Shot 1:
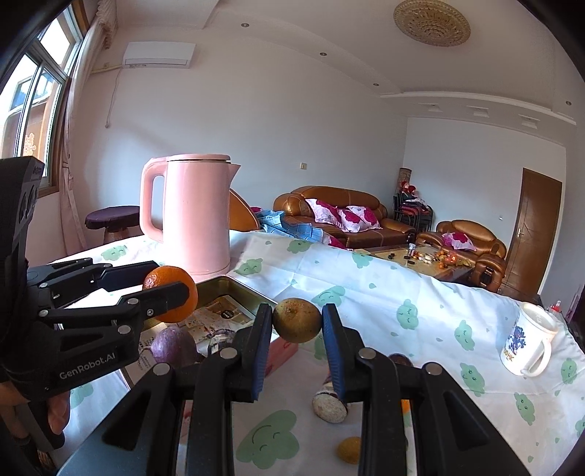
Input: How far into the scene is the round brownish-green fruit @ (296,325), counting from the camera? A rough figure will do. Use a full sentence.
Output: The distance between the lens and the round brownish-green fruit @ (296,325) is 0.1 m.
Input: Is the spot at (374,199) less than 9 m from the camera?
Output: Yes
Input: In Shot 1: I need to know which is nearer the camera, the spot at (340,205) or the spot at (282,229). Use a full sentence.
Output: Of the spot at (340,205) and the spot at (282,229), the shallower in depth is the spot at (282,229).
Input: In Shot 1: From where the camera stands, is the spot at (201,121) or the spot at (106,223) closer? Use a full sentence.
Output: Between the spot at (201,121) and the spot at (106,223), the one closer to the camera is the spot at (106,223).
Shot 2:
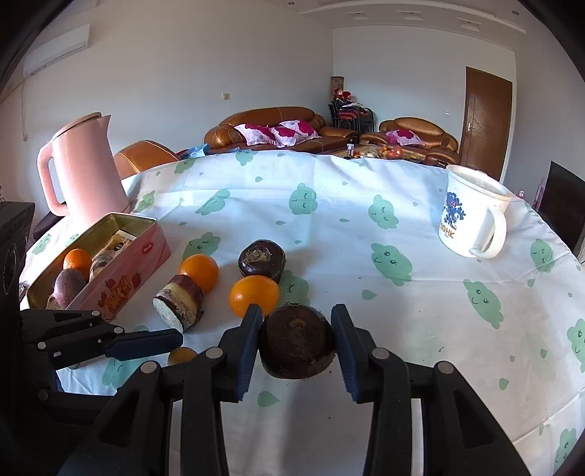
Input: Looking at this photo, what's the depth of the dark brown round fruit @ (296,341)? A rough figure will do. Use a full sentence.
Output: Measured from the camera, the dark brown round fruit @ (296,341) is 0.1 m away.
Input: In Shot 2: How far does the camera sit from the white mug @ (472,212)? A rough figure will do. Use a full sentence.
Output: From where the picture was taken, the white mug @ (472,212) is about 0.2 m away.
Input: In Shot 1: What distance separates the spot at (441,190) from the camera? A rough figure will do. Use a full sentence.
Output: The z-distance from the camera to the spot at (441,190) is 3.5 m.
